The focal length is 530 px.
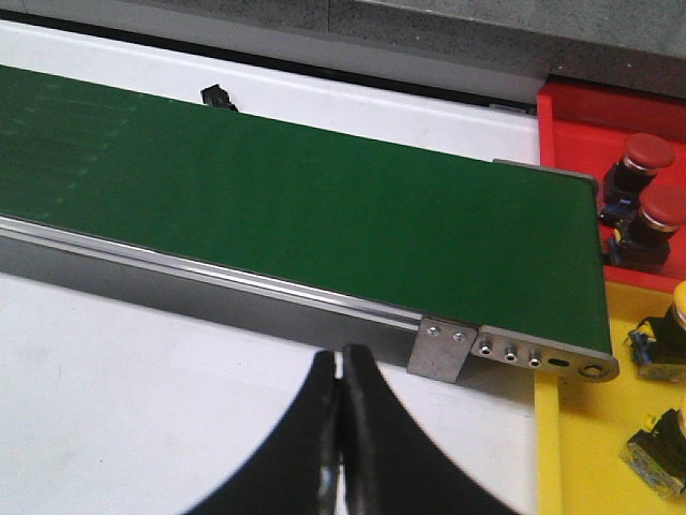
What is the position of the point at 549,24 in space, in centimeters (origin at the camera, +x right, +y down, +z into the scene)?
(19.5, -20.5, 49.5)

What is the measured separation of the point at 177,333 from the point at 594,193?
31.8cm

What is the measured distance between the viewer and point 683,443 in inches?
11.60

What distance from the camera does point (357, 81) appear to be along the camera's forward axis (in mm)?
583

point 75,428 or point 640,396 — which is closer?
point 75,428

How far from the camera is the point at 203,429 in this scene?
0.332m

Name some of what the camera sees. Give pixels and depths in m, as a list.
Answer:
- yellow plastic tray (580,461): 0.329 m
- red plastic tray (584,135): 0.542 m

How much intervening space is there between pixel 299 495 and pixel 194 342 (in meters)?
0.324

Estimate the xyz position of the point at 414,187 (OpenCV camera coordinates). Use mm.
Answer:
(54, -42, 382)

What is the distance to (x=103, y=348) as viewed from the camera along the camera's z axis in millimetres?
363

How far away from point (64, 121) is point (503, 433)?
386 millimetres

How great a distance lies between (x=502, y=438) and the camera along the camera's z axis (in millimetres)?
338

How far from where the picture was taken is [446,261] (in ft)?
1.115

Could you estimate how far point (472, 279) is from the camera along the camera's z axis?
33.2cm

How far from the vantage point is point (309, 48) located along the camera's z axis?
0.563 m

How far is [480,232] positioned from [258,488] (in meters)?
0.313

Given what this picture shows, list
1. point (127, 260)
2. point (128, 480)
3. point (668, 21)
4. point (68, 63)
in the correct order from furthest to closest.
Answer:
point (68, 63) > point (668, 21) > point (127, 260) > point (128, 480)

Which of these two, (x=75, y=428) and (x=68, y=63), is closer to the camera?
(x=75, y=428)
